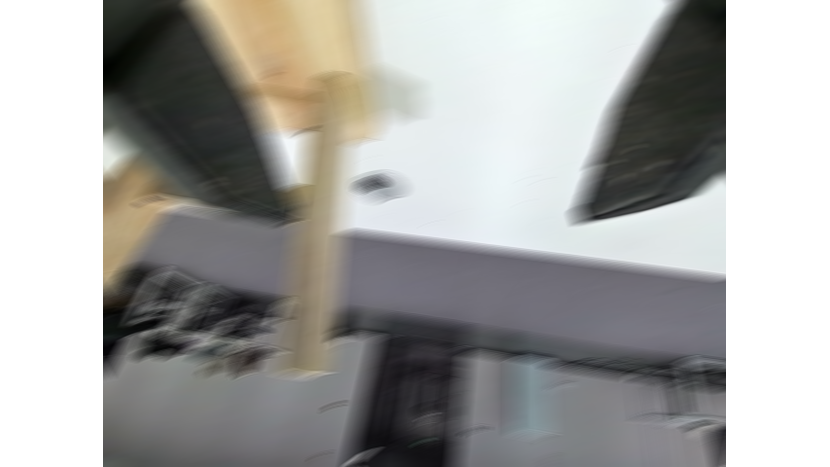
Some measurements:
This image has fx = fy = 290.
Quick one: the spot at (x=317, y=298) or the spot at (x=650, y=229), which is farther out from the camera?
The spot at (x=650, y=229) is the farther one.
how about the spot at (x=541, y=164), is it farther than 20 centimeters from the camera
Yes
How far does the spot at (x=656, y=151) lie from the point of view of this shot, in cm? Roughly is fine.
Looks like 7 centimeters.
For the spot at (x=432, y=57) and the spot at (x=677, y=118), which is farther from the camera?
The spot at (x=432, y=57) is further.
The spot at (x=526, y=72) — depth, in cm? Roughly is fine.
23 centimeters, roughly.
